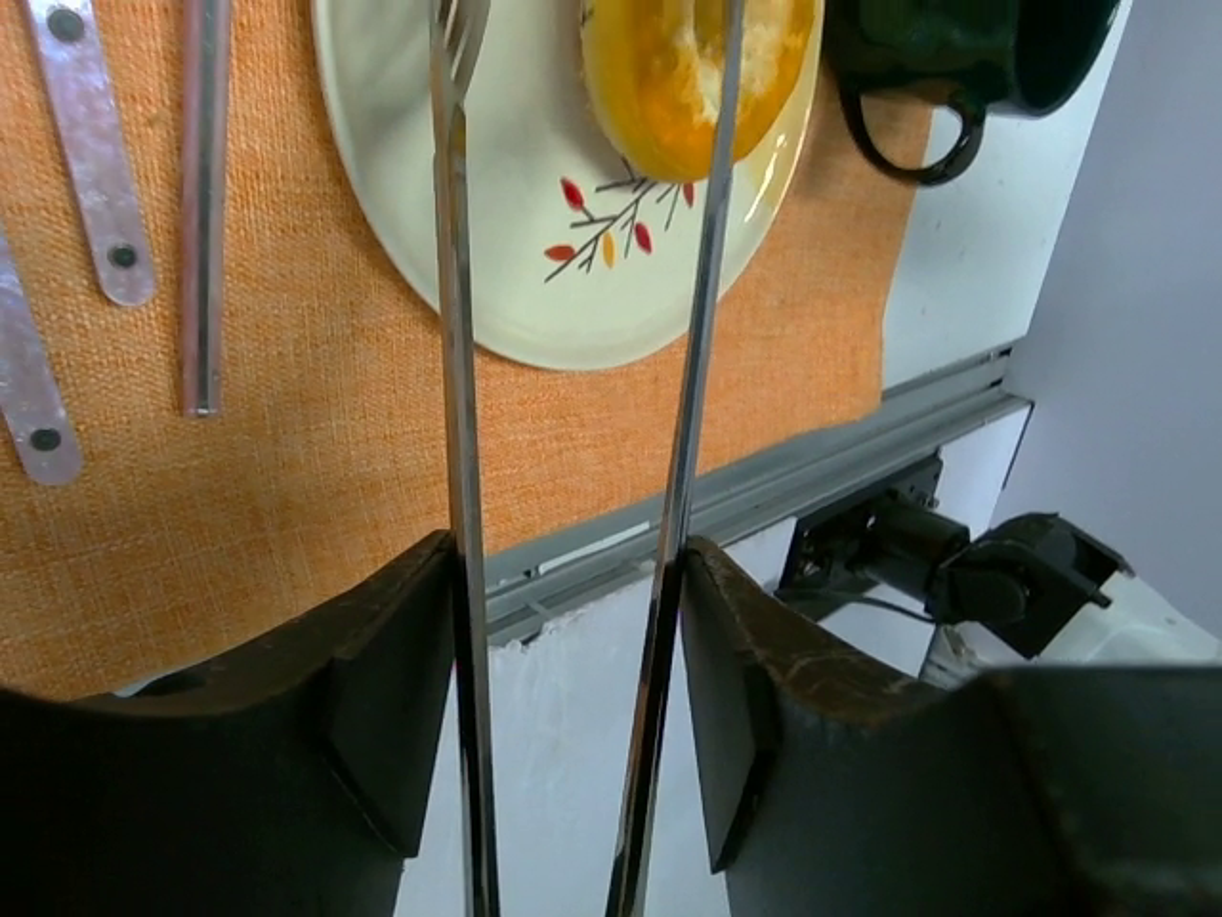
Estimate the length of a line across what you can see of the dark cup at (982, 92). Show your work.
Physical size ~ 9.1 cm
Edge pixels: (841, 92), (1074, 92)
Size in pixels = 1074 - 841 = 233 px
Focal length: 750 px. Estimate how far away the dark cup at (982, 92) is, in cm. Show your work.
Distance from the camera = focal length * physical size / size in pixels = 750 * 9.1 / 233 = 29.3 cm
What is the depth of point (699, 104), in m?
0.222
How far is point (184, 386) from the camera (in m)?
0.193
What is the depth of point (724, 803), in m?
0.093
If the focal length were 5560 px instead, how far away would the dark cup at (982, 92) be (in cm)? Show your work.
Distance from the camera = focal length * physical size / size in pixels = 5560 * 9.1 / 233 = 217.2 cm
